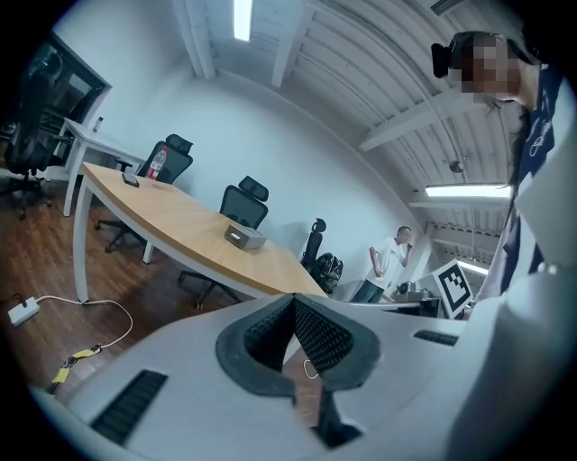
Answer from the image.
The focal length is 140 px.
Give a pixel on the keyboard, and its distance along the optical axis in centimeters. I don't see the keyboard anywhere in the frame.
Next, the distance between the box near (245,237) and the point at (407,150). Approximately 277 cm.
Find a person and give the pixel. (387,262)
